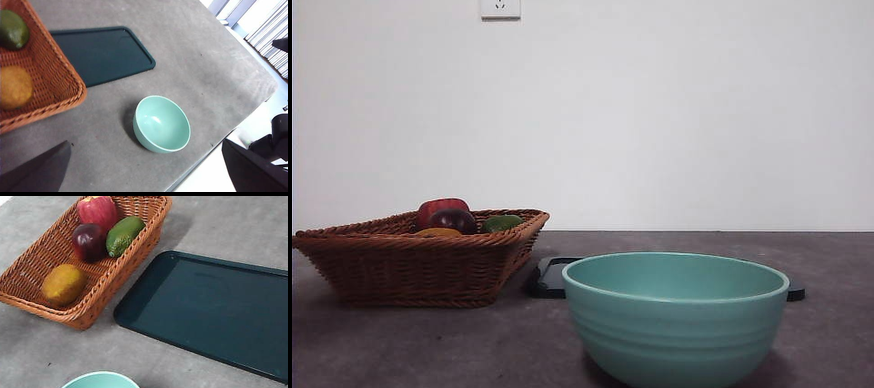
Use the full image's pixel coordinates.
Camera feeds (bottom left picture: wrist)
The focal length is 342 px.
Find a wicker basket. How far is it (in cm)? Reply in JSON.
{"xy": [31, 287], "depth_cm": 57.9}
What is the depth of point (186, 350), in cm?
43.4
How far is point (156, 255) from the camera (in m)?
0.572
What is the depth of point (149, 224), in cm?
52.6
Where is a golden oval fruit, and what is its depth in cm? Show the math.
Pixel: (63, 284)
Edges: (47, 301), (79, 268)
Apparent span = √((79 − 47)² + (301 − 268)²) = 46 px
Actual span ≈ 7.0 cm
Depth = focal length × actual span / apparent span = 342 × 7.0 / 46 = 52.0 cm
